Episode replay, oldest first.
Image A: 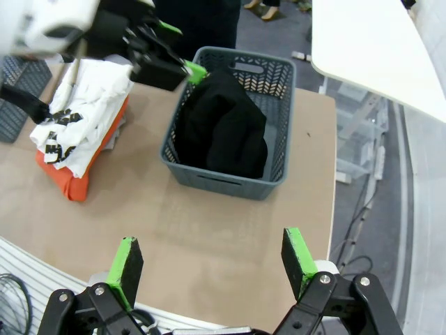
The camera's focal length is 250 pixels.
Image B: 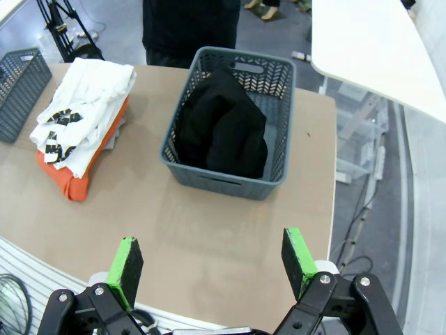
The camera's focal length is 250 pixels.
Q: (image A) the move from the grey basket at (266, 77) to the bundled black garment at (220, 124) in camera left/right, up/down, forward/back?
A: left 11cm, down 15cm, back 15cm
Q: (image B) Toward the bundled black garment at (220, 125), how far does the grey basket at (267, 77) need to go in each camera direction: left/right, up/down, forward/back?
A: left 11cm, down 15cm, back 15cm
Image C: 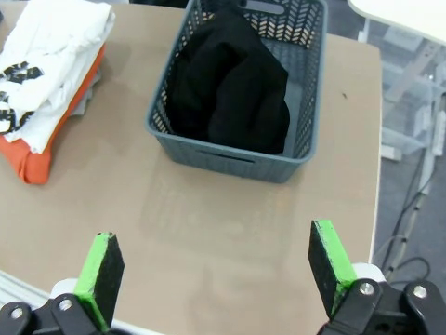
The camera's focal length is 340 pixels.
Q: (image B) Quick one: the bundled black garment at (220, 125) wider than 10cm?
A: yes
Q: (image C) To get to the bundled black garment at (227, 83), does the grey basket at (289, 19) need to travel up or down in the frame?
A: down
